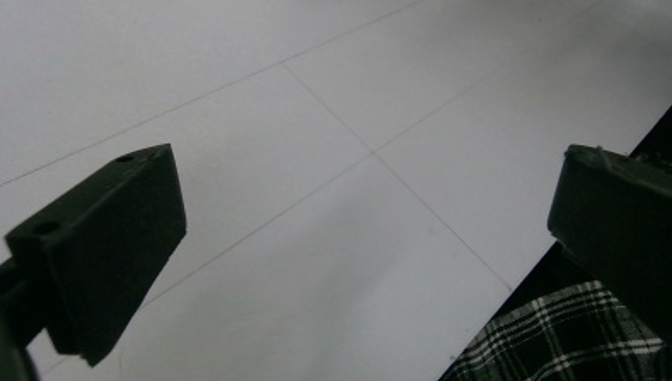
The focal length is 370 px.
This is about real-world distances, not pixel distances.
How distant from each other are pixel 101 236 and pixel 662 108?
0.38 metres

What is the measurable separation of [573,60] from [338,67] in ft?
0.66

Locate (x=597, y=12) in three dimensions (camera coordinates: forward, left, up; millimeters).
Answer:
(346, -250, 170)

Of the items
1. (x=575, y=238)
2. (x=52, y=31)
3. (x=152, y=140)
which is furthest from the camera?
(x=52, y=31)

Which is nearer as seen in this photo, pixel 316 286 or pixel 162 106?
pixel 316 286

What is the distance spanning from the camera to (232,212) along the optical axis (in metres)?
0.19

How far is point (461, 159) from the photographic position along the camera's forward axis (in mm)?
231

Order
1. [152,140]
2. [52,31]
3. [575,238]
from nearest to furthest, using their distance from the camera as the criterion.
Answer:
[575,238] → [152,140] → [52,31]

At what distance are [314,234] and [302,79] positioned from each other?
11.2 cm

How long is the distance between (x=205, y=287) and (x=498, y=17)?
1.036 ft

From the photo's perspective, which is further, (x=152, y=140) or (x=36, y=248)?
(x=152, y=140)

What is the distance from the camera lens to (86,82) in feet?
0.72

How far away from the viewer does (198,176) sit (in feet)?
0.65

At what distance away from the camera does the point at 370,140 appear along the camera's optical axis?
0.749ft

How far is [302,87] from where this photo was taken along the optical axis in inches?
9.56

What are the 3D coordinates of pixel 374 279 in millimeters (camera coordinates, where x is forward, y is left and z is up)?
(184, -19, -44)

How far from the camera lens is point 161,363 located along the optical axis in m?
0.15

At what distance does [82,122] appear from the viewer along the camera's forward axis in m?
0.21

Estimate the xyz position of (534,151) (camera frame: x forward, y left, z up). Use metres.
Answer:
(0.244, -0.133, 0.026)

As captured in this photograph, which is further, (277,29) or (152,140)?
(277,29)

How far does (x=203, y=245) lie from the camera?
180 mm

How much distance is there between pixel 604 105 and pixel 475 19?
123mm

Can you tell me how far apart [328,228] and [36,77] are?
191 millimetres
